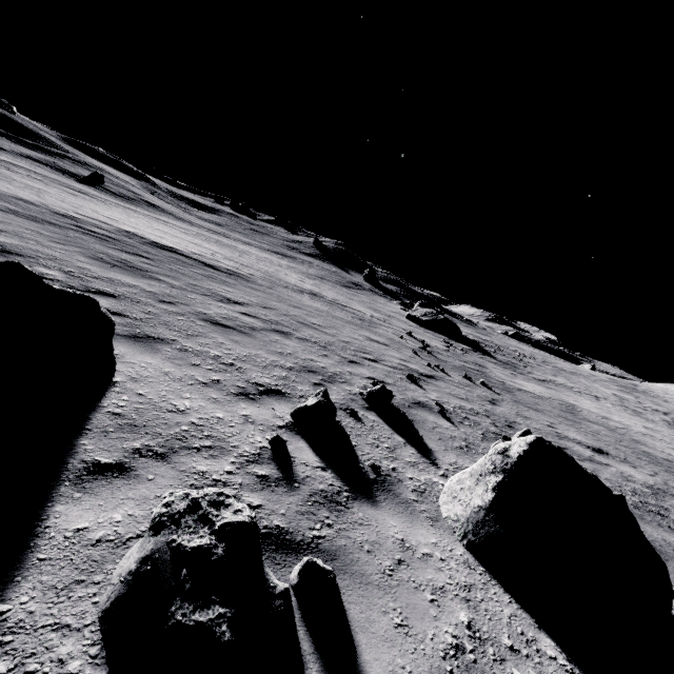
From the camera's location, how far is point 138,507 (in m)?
2.42

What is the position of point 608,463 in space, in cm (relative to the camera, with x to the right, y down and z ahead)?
(747, 349, 928)

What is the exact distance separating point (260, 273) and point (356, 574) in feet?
65.0

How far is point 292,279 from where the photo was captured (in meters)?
25.2

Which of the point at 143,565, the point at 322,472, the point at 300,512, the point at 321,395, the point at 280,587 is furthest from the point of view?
the point at 321,395

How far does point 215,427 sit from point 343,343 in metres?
7.33

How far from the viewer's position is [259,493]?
3.05m

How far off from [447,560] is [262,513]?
181cm

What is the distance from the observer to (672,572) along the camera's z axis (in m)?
4.80

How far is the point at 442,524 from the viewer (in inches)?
146

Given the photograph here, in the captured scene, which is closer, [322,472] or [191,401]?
[322,472]

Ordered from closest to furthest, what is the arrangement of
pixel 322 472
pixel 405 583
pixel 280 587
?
pixel 280 587
pixel 405 583
pixel 322 472

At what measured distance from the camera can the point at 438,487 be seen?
14.7 ft

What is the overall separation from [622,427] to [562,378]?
1733 centimetres

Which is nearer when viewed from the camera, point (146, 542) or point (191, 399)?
point (146, 542)

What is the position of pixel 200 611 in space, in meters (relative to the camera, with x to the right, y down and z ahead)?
(-0.69, 1.38, 1.70)

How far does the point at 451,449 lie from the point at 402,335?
44.2ft

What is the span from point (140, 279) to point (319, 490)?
7.80m

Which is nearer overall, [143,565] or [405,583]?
[143,565]

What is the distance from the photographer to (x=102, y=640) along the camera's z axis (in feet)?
5.37

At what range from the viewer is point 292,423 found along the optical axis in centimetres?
455

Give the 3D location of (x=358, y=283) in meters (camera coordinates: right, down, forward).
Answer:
(3.78, -9.30, 58.94)

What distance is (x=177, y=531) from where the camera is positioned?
205 cm
